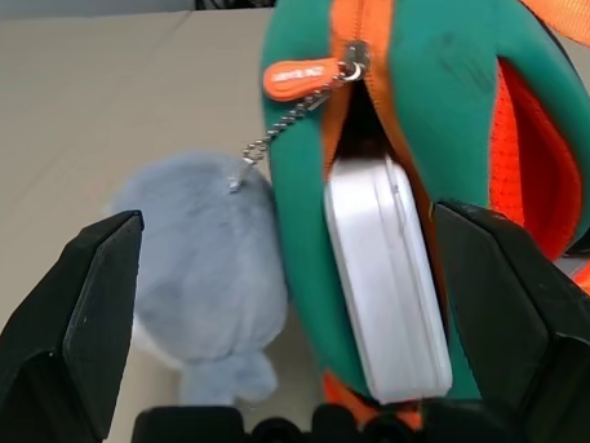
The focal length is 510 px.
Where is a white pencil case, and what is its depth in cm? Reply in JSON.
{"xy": [385, 278], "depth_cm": 17.1}
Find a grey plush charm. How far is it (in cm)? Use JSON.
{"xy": [205, 267], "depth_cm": 18.7}
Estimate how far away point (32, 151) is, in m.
0.57
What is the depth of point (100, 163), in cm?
53.2
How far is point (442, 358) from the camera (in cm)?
17.5
